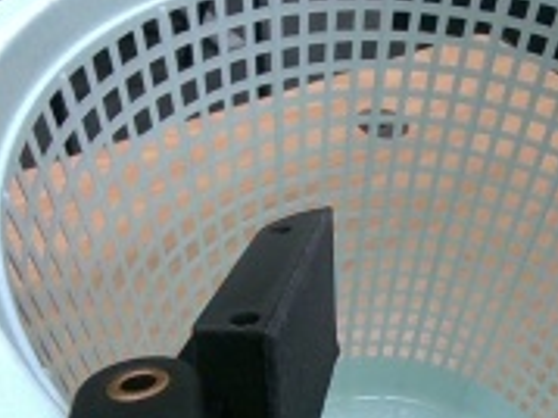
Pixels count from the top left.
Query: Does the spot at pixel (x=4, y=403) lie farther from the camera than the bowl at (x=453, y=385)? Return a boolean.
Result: False
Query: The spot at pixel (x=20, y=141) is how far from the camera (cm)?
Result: 17 cm
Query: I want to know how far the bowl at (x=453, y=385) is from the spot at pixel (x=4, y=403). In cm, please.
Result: 27 cm
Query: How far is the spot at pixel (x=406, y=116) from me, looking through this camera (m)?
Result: 0.29 m
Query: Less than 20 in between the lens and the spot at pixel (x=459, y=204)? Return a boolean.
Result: True
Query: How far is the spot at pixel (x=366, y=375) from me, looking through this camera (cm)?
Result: 33 cm
